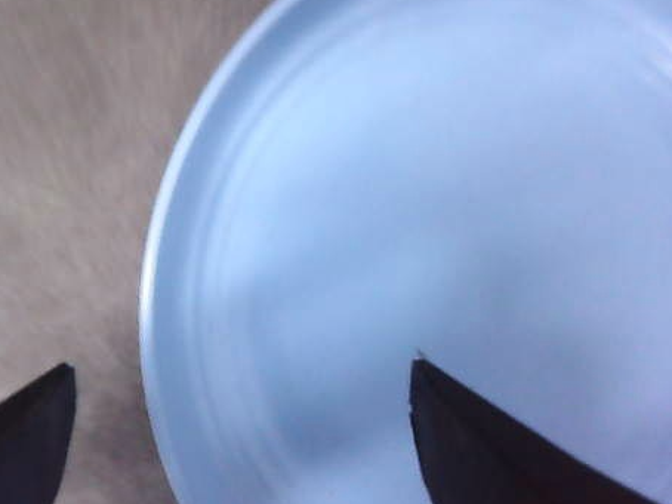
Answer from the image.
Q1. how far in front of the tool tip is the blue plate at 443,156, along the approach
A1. About 6.4 cm, forward only.

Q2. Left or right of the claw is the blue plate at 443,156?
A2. The answer is right.

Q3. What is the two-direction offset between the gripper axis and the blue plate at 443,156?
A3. Move 5.1 cm to the right and 2.6 cm up.

